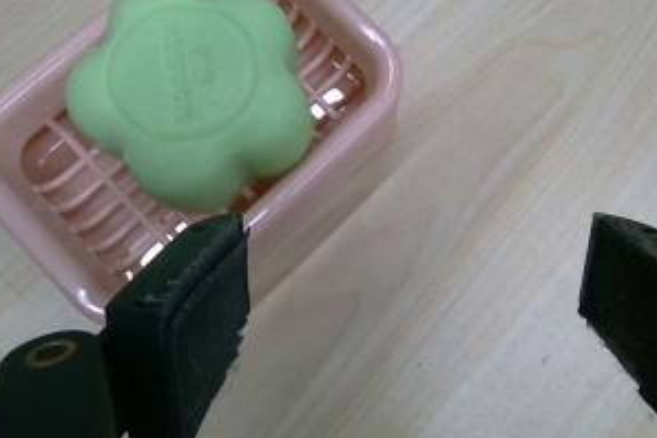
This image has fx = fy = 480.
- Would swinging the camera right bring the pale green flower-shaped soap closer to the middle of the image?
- No.
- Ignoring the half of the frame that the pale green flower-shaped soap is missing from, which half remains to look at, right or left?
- Left.
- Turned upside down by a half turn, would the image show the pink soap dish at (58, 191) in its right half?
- Yes.
